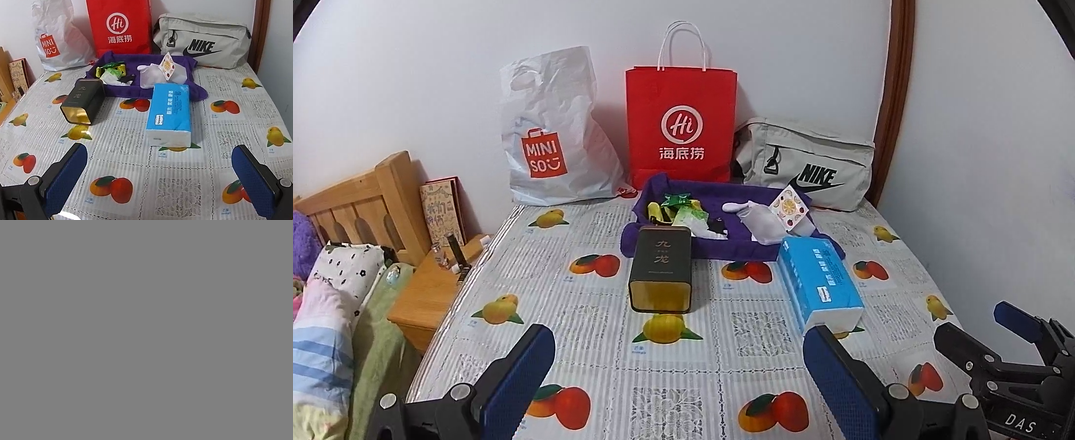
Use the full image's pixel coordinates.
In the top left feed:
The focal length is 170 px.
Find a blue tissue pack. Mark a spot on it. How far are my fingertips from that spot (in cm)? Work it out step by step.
Where the fingertips would meet: at (161, 142), depth: about 12.9 cm
Blue tissue pack: at (170, 114), depth: about 34.2 cm
Ahead = object depth - fingertip depth = 34.2 - 12.9 = 21.3 cm
Right of the fingertips: about 2.1 cm
Down from the fingertips: about 0.1 cm
Straight-line distance = sqrt(ahead^2 + right^2 + down^2) = sqrt(21.3^2 + 2.1^2 + 0.1^2) = 21.4 cm
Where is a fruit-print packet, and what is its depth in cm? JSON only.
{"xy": [167, 67], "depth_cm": 48.3}
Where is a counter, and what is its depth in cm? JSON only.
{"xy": [184, 184], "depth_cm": 27.9}
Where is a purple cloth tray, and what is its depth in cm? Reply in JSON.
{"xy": [129, 87], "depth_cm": 46.1}
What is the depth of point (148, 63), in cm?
62.4
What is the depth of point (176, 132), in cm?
31.8
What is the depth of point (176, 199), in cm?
25.6
